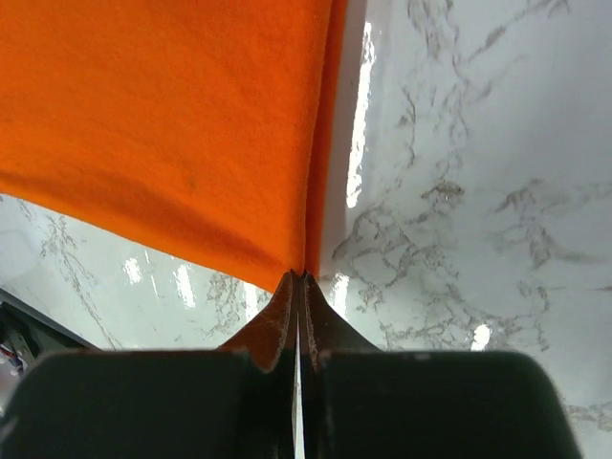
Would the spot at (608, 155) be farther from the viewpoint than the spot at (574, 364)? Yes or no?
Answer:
no
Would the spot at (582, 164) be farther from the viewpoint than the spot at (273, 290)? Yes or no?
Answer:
no
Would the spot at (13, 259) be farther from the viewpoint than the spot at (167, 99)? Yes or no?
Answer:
yes
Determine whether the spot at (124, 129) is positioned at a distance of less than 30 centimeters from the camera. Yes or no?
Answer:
yes
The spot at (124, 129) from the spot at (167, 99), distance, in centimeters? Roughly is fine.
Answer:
about 3 centimeters
